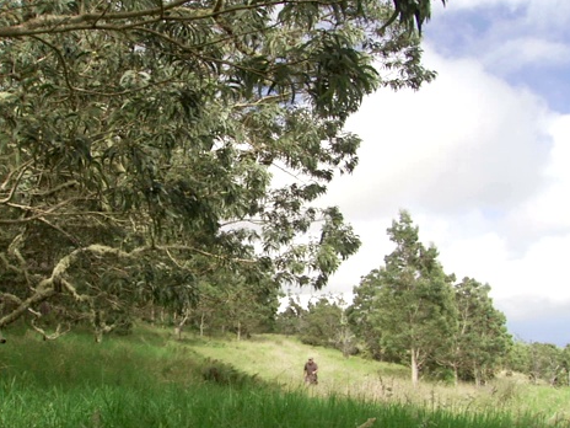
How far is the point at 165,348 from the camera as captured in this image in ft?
58.3

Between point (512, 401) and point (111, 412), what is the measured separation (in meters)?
7.30

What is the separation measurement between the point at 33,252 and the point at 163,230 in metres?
3.46

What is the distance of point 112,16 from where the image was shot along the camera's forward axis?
2952 mm

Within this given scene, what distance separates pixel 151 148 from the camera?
455cm

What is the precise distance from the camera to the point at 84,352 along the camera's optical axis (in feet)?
36.5

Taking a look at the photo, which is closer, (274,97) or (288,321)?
(274,97)

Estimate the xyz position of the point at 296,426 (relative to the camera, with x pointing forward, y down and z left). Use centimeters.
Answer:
(360, 157, -9)

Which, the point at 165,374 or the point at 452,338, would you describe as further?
the point at 452,338

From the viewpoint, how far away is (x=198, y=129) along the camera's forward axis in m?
5.32

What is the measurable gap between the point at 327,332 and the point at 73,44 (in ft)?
156

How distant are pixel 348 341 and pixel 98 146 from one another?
4267 centimetres

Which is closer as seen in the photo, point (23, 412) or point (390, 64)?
point (23, 412)

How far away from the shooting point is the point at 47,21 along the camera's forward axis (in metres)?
3.15

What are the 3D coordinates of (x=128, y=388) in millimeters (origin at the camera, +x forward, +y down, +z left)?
(5930, 2091, 1881)

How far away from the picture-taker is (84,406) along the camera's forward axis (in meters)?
4.14

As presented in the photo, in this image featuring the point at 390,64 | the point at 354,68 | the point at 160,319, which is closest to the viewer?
the point at 354,68

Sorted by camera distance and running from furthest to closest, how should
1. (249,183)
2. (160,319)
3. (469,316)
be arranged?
(469,316) > (160,319) > (249,183)

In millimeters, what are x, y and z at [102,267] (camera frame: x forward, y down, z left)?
(8344, 903, 3074)

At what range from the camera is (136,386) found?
681cm

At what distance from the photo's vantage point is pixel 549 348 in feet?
160

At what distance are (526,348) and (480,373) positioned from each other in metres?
18.9

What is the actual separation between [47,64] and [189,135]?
178 cm
